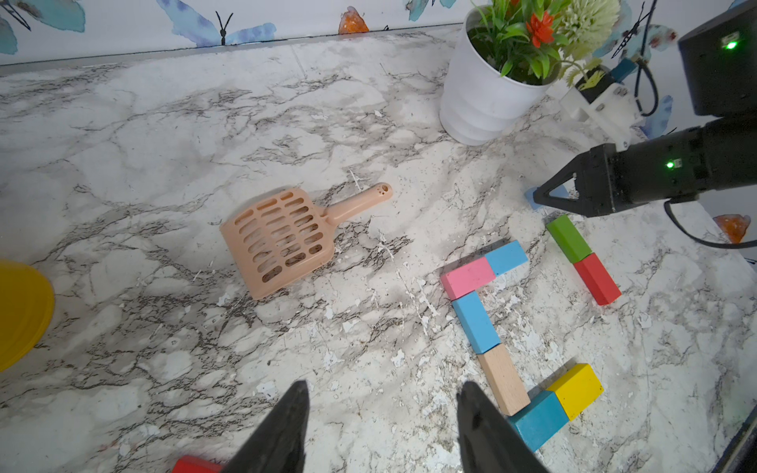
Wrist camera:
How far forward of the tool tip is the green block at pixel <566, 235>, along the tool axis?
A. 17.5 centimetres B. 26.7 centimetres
B
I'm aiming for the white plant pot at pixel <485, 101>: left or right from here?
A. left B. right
B
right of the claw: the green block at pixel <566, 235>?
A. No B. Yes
B
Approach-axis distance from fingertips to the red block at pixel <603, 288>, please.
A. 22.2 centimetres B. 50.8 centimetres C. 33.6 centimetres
A
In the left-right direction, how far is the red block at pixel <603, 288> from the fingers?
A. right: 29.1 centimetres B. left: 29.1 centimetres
A
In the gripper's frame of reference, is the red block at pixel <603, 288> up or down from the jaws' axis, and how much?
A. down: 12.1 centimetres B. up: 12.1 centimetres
A
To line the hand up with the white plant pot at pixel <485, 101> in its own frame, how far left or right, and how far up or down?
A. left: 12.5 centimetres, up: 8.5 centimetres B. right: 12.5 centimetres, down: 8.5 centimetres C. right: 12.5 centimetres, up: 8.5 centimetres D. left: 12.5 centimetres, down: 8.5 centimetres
C
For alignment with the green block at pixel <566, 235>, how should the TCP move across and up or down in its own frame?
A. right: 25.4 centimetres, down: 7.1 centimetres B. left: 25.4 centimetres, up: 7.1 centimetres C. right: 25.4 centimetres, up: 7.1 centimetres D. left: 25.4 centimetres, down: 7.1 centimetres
A
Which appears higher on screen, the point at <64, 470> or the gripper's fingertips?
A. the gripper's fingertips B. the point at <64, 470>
A
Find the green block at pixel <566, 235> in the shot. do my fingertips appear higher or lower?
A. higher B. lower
B
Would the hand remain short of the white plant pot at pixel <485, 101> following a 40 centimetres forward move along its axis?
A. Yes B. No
B
